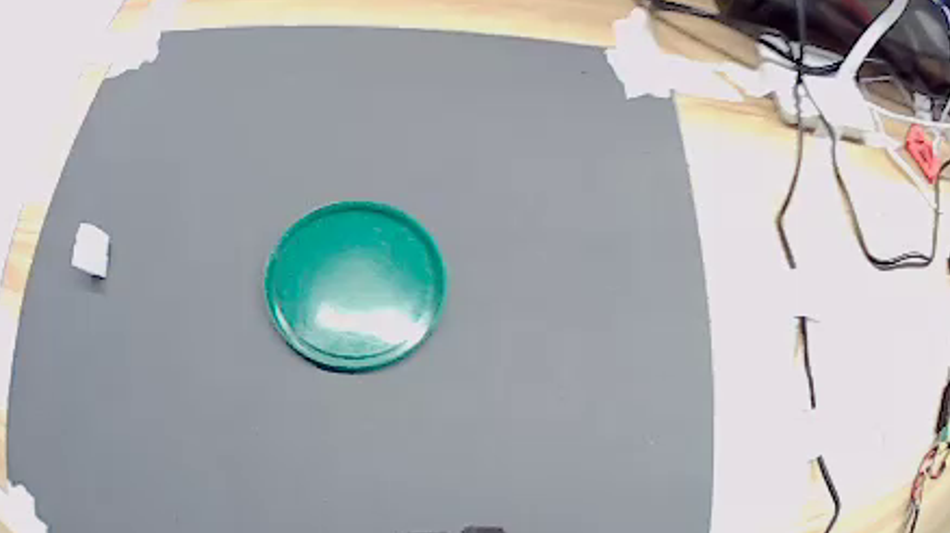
Prompt: I'm curious how wide the green lid is. Tell me briefly.
Response: The width across the green lid works out to 8.5 cm.

Prompt: please estimate depth for the green lid
Tell me briefly.
Response: Measured from the camera, the green lid is 29.2 cm away.

